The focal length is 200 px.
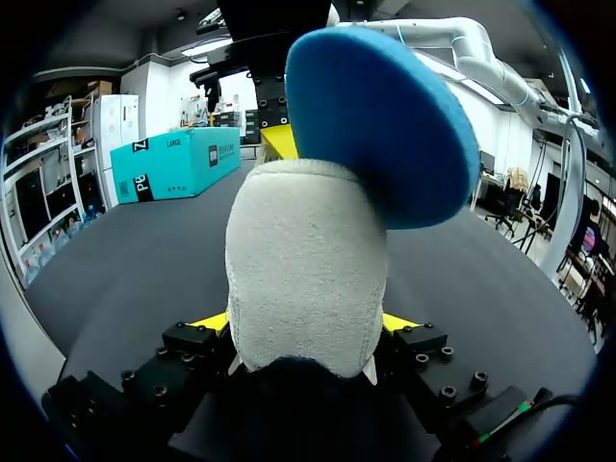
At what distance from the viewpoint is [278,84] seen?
0.10m

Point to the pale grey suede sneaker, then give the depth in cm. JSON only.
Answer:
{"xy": [308, 269], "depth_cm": 5.6}

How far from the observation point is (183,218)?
0.30 m

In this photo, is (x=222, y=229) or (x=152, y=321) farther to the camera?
(x=222, y=229)

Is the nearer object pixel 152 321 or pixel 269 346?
pixel 269 346

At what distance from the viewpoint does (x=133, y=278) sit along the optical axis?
0.16m

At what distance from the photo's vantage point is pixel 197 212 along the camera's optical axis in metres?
0.33

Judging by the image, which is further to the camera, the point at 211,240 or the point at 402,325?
the point at 211,240

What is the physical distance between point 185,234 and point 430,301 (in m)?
0.31

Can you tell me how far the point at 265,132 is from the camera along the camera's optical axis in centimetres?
10.5

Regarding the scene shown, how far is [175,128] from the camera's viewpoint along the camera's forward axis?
8.773 ft

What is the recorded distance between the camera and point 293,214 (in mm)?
55

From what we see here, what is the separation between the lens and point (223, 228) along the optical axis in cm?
27.6

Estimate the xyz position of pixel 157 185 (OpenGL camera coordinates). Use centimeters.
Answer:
(-35.1, 12.0, -37.5)

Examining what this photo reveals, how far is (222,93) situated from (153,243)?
3.43 m

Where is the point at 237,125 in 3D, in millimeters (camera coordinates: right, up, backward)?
(-983, 1574, -2477)

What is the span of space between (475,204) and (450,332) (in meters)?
4.81

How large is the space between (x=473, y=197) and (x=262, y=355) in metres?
4.35
